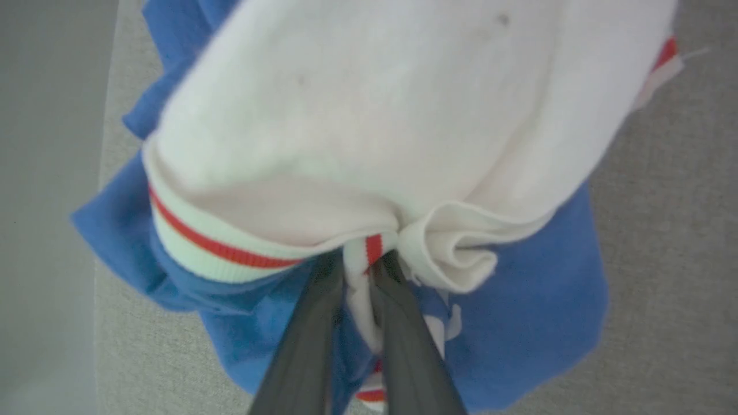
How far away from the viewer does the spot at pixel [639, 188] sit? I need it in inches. Close to 4.0 in.
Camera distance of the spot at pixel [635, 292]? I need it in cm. Roughly 10.3 cm from the viewpoint.
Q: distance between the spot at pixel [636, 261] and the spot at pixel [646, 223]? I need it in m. roughly 0.015 m
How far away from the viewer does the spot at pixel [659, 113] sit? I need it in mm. The spot at pixel [659, 113] sits about 99 mm away.
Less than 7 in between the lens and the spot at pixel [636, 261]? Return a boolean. true
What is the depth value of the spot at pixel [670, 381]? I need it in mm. Looks like 103 mm.
